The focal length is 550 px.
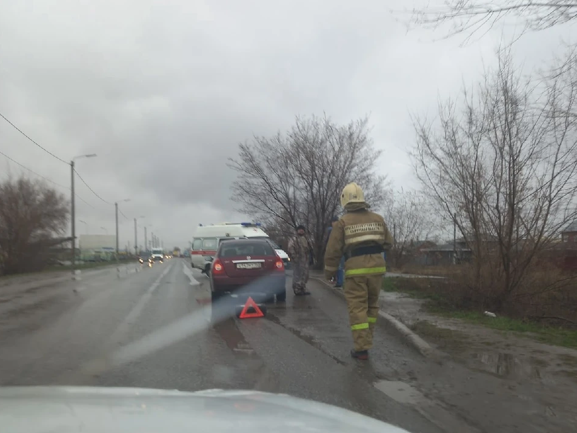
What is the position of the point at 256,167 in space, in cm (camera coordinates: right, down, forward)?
(-151, -234, 2606)

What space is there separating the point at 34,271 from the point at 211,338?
30199 mm

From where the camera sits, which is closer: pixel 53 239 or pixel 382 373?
pixel 382 373

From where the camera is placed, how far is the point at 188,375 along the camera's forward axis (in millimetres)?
6197

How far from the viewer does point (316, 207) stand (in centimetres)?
2480

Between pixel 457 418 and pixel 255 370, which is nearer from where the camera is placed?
pixel 457 418

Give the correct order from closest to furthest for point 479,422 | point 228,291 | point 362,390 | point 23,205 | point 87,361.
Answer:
1. point 479,422
2. point 362,390
3. point 87,361
4. point 228,291
5. point 23,205

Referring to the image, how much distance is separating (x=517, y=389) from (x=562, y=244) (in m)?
6.63

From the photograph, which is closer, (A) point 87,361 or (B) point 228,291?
(A) point 87,361

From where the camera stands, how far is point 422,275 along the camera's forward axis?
19495 millimetres

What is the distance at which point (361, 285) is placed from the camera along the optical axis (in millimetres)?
6991

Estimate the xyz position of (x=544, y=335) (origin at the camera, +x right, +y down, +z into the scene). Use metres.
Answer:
(3.86, 1.78, 8.28)

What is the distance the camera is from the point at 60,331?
369 inches

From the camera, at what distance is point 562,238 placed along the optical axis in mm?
10947

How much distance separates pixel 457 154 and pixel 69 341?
8.15m

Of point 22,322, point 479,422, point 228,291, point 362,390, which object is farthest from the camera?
point 228,291

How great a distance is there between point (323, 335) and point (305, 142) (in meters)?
16.7

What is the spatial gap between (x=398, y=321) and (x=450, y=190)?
3.71 meters

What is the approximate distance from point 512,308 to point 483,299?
56cm

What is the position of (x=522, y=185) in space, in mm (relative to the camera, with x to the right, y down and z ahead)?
(4469, -584, 10487)

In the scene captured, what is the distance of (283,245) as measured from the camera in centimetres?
3325

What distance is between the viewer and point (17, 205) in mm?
34113

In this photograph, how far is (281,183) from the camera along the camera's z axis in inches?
1014
